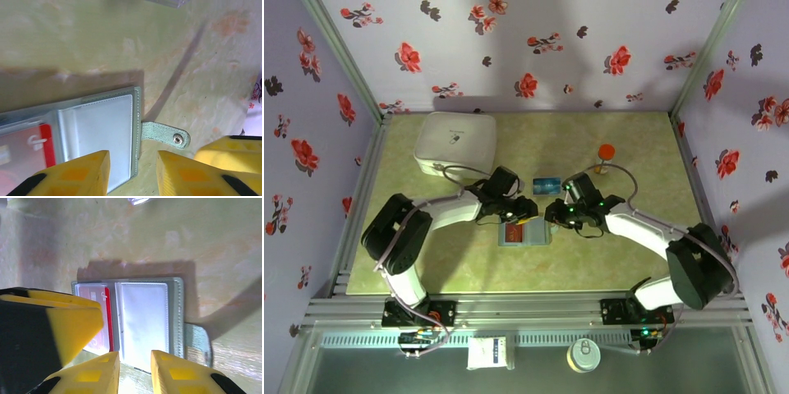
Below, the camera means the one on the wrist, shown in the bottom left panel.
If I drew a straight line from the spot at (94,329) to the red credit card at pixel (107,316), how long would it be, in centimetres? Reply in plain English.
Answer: The estimated distance from the red credit card at pixel (107,316) to the spot at (94,329) is 8.0 cm.
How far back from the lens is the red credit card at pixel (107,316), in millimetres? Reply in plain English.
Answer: The red credit card at pixel (107,316) appears at a camera distance of 188 mm.
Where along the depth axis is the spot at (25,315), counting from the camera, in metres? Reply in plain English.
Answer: From where the picture was taken, the spot at (25,315) is about 0.082 m away.
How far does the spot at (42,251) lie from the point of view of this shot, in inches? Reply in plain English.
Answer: The spot at (42,251) sits 10.8 in from the camera.
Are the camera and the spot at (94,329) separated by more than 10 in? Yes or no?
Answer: No
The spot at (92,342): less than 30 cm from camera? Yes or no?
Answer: Yes
